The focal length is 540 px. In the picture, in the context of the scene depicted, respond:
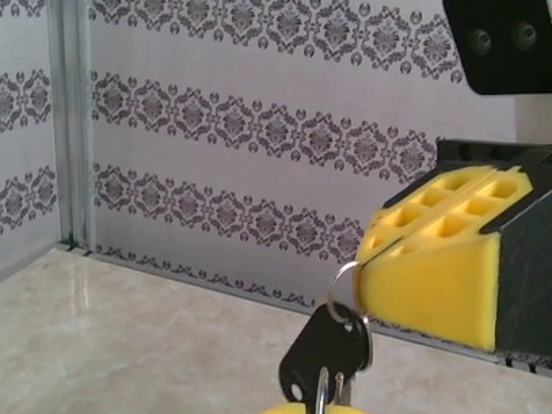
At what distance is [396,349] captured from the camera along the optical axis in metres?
0.63

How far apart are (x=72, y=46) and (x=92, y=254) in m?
0.29

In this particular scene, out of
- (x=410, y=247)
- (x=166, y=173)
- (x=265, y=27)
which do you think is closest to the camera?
(x=410, y=247)

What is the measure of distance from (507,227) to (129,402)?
0.46 metres

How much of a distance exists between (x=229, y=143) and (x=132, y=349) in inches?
11.84

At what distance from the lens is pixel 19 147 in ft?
2.37

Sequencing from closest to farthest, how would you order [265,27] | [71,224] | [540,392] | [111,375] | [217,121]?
[111,375], [540,392], [265,27], [217,121], [71,224]

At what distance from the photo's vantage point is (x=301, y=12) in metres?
0.65

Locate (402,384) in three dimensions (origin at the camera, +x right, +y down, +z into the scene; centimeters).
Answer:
(13.8, 19.5, 56.6)

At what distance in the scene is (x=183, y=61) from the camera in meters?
0.72

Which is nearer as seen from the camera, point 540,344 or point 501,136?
point 540,344

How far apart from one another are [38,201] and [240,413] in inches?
17.78

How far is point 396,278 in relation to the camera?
147 mm

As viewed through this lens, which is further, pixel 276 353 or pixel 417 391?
pixel 276 353

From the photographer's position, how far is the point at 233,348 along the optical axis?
0.60 m

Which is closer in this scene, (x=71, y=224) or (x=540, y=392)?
(x=540, y=392)

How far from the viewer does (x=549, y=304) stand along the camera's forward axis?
0.15 m

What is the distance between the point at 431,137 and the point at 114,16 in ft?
1.44

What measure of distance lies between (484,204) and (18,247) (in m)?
0.73

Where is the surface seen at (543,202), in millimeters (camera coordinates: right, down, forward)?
(75, -1, 145)

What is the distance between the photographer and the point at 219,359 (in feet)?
1.90

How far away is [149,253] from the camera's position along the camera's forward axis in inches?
32.87

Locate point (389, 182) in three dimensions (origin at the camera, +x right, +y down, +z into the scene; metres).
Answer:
(0.147, -0.031, 0.682)
